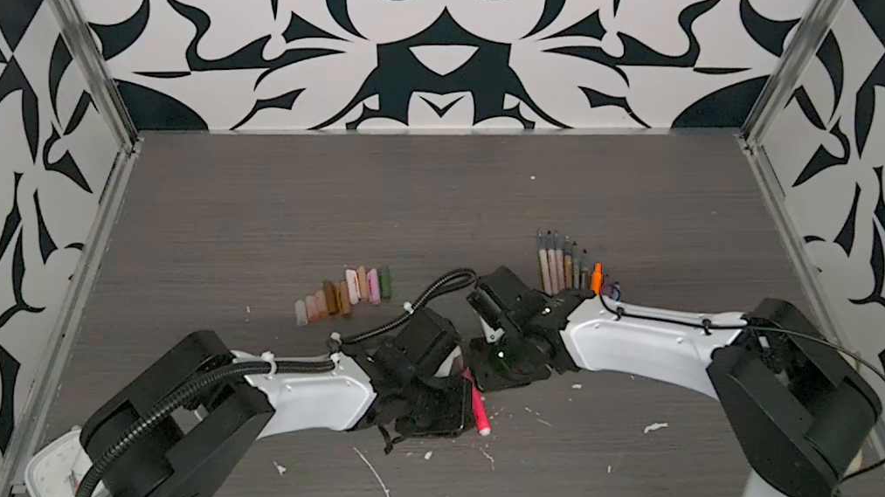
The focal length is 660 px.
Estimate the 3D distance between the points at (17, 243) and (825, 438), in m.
0.993
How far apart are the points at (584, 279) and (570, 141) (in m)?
0.339
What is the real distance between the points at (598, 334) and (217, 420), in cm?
35.2
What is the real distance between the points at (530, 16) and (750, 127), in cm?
49.9
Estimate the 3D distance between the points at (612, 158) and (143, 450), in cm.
98.9
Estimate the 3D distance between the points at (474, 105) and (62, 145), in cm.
70.5
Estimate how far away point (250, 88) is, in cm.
119.5
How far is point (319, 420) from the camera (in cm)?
61.1
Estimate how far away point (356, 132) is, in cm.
127.2
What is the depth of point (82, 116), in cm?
114.3
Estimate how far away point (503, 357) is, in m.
0.796
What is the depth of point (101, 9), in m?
1.067
